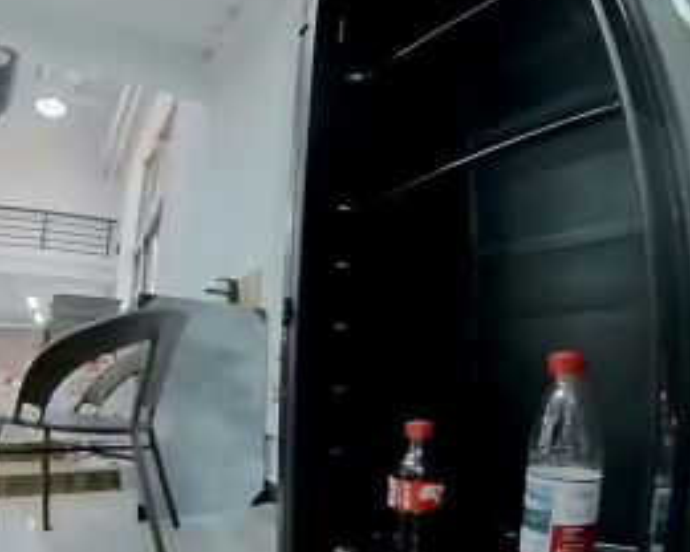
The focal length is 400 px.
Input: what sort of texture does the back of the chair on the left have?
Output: it looks like a woven, wicker-style texture.
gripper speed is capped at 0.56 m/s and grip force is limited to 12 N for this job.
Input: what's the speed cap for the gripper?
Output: the gripper speed is capped at 0.56 m/s.
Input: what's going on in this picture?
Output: it shows two plastic bottles in a tall dark cabinet with its shelves mostly empty, next to a bright room with chairs and a balcony railing.
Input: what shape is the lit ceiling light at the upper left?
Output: round
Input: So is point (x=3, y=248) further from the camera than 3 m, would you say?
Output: yes
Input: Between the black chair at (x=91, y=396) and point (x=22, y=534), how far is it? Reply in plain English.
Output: The 3D distance between point (x=22, y=534) and the black chair at (x=91, y=396) comes to 0.52 m.
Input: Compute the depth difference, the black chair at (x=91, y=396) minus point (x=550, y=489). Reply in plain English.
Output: Seen from the camera, the black chair at (x=91, y=396) lies further off than point (x=550, y=489) by about 0.92 m.
